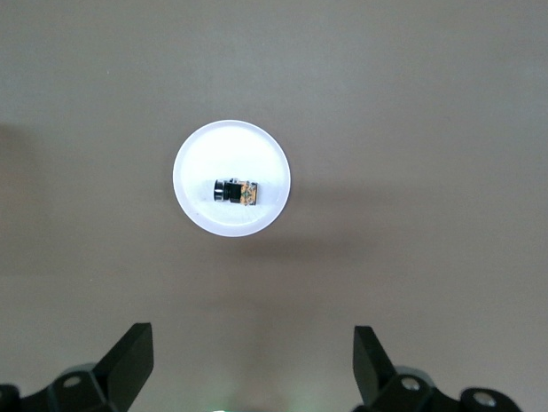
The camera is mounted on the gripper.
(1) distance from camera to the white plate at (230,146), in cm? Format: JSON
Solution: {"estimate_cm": 55}
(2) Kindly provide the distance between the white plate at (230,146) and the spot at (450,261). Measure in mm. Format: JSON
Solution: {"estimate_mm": 422}
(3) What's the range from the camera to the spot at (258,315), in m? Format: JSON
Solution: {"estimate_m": 0.62}
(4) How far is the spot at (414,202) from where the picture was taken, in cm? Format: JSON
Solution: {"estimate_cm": 56}
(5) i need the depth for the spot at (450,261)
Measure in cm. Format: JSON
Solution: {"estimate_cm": 59}
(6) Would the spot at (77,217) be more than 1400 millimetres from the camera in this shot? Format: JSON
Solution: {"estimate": false}
